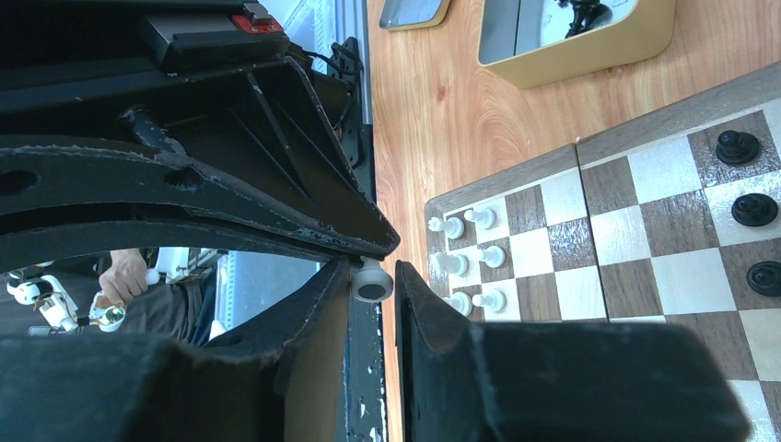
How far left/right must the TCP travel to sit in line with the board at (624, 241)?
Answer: 14.3 centimetres right
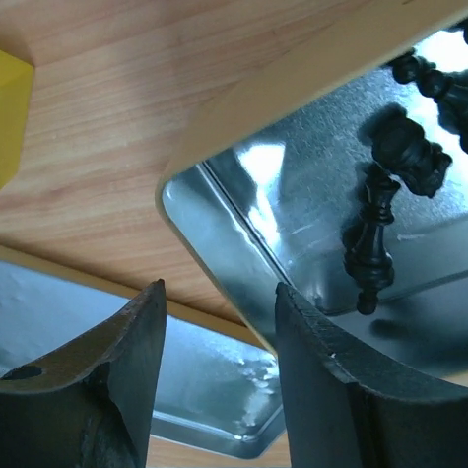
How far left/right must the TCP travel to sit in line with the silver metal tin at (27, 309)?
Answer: 10.7 centimetres left
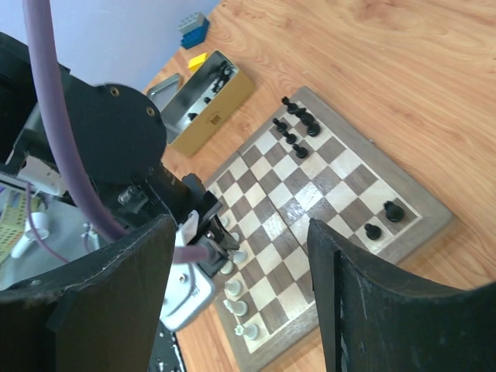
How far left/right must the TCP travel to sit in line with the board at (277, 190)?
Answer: 3.8 centimetres right
